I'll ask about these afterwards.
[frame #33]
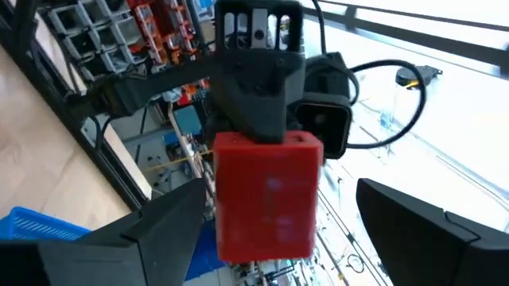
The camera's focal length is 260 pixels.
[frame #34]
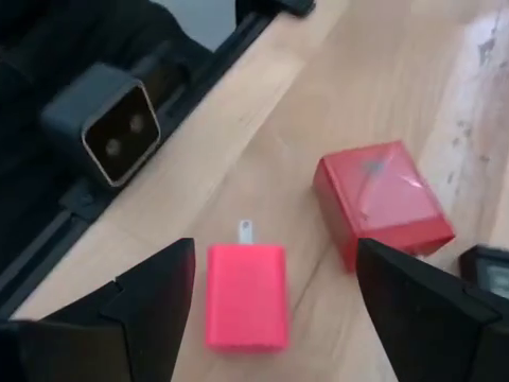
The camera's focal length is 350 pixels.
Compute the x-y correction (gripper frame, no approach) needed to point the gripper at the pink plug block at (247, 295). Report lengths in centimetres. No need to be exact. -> 1 centimetre left / 2 centimetres down
